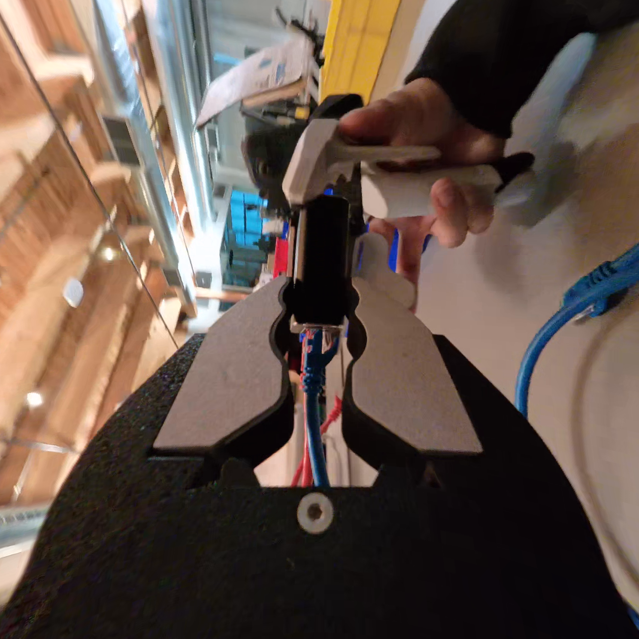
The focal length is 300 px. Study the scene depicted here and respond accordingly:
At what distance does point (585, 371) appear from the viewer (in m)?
0.156

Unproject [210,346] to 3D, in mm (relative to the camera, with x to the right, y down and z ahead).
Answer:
(-32, 7, 88)

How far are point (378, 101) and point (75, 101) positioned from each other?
4987 millimetres

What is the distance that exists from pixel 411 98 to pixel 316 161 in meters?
0.082

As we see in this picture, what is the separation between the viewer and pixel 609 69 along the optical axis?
0.152 m

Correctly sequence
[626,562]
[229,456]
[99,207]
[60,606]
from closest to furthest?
[60,606] → [229,456] → [626,562] → [99,207]

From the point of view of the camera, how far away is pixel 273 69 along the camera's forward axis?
3.346 feet

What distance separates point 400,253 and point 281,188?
0.374 feet

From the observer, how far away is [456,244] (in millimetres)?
177

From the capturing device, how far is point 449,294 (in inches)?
11.04

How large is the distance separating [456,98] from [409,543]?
0.209m

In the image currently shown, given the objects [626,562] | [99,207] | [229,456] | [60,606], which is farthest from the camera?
[99,207]

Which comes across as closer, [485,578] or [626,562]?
[485,578]

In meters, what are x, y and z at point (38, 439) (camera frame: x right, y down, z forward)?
(-3.269, 1.376, 3.580)

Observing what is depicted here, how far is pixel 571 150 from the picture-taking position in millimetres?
170

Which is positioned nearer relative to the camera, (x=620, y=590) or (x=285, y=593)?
(x=285, y=593)

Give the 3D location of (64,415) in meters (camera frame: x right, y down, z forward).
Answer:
(-3.179, 1.186, 3.828)

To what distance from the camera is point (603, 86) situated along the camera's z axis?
155 mm

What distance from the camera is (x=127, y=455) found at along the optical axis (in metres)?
0.062

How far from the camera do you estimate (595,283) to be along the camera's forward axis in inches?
5.75

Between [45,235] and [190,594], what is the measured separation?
462.0cm

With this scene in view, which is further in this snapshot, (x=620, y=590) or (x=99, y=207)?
(x=99, y=207)

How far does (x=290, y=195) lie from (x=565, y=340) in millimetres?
167
